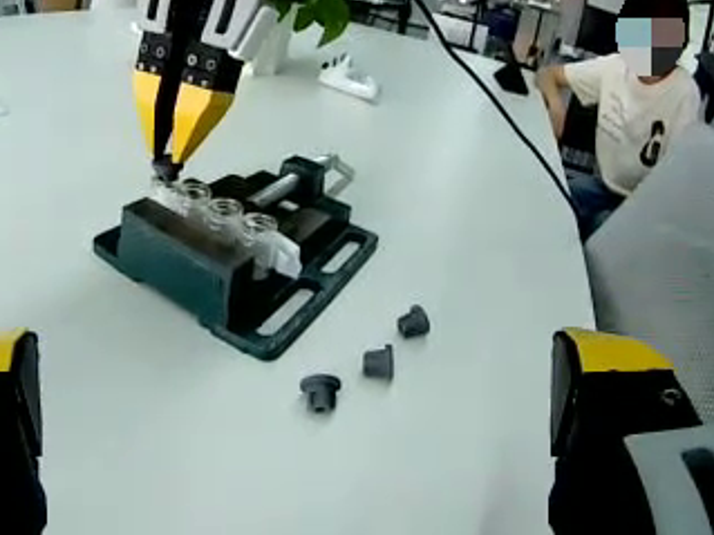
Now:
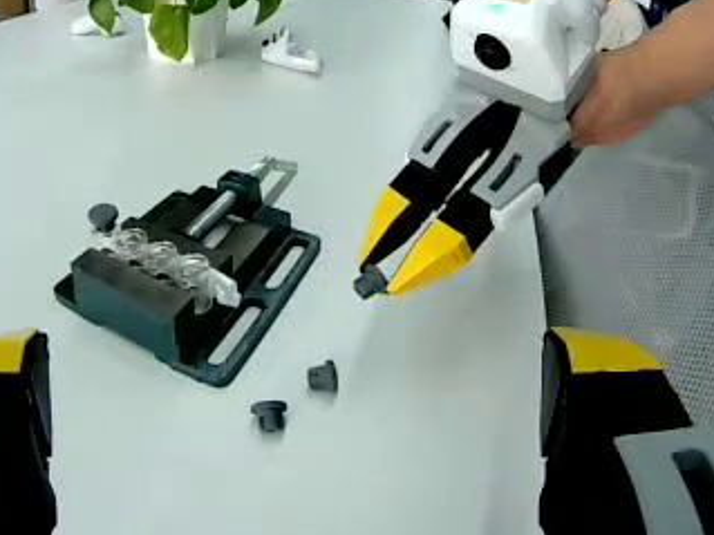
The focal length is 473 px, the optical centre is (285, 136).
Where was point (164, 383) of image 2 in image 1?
[205, 348]
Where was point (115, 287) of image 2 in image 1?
[169, 236]
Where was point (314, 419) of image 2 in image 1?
[367, 401]
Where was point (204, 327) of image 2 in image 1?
[255, 298]
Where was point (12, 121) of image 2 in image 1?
[65, 92]
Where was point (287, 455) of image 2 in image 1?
[336, 433]
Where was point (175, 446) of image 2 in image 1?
[211, 413]
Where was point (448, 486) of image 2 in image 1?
[507, 487]
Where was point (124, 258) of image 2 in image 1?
[182, 209]
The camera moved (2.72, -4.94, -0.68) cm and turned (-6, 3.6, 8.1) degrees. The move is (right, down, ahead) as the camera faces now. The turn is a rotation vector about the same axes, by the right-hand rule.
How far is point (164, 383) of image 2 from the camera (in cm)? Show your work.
In image 1: (205, 348)
Lens distortion: too large to triangulate
Depth by eye ≈ 23.0 cm
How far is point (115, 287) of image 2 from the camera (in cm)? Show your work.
In image 1: (169, 236)
Lens distortion: too large to triangulate
Depth by eye ≈ 24.0 cm
